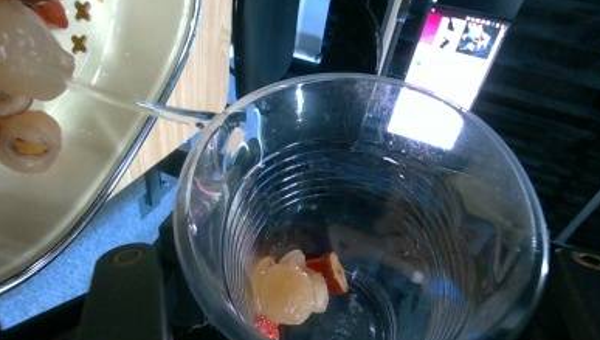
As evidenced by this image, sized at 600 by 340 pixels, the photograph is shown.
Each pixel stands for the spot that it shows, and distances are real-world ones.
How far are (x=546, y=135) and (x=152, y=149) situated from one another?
2291mm

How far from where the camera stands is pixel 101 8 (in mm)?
125

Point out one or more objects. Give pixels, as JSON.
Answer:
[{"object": "cup", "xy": [360, 224]}]

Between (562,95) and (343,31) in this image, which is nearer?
(343,31)

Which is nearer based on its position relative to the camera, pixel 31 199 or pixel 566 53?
pixel 31 199

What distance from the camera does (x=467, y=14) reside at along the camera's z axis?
1.635 m

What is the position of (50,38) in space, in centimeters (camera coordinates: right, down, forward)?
(-6.6, -3.5, 8.9)

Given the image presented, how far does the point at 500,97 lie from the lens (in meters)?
1.930

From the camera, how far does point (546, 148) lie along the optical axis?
200.7 cm

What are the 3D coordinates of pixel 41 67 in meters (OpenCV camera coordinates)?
(-0.067, -0.026, 0.087)

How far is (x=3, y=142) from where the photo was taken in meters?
0.099

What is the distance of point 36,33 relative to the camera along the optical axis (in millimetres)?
85

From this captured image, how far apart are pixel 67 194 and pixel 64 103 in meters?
0.034

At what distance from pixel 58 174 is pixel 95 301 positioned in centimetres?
8.0

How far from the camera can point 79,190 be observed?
0.117 m

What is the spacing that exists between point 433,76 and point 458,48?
17.1 cm

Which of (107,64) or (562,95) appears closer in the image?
(107,64)

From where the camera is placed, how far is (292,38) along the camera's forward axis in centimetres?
115.3
